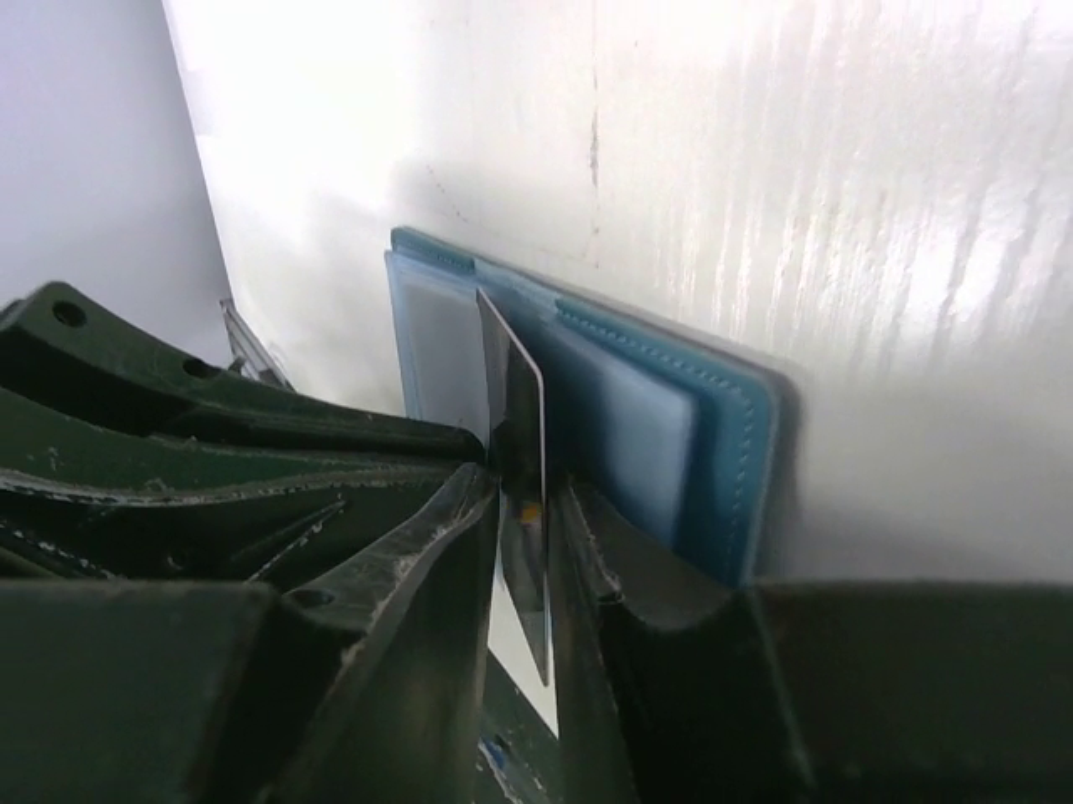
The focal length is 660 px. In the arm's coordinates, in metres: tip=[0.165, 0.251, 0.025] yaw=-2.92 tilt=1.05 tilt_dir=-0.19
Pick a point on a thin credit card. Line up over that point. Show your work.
Thin credit card: at (515, 384)
Where the gripper would land: (530, 475)
Offset right in the image ~ -0.010 m
Offset up in the image ~ 0.018 m
Image right, in the arm's axes = (cos(yaw), sin(yaw)) = (cos(-2.92), sin(-2.92)) = (-0.976, -0.220)
Image up, in the arm's axes = (-sin(yaw), cos(yaw)) = (0.220, -0.976)
Move = offset right * image right + offset up * image up = -0.010 * (-0.976, -0.220) + 0.018 * (0.220, -0.976) = (0.014, -0.015) m
Goal = tip + move = (0.165, 0.251) + (0.014, -0.015) = (0.179, 0.236) m
Length of the move = sqrt(0.014**2 + (-0.015)**2) = 0.021 m
Lined up before the move (within 0.02 m)? 0.021 >= 0.02, so no
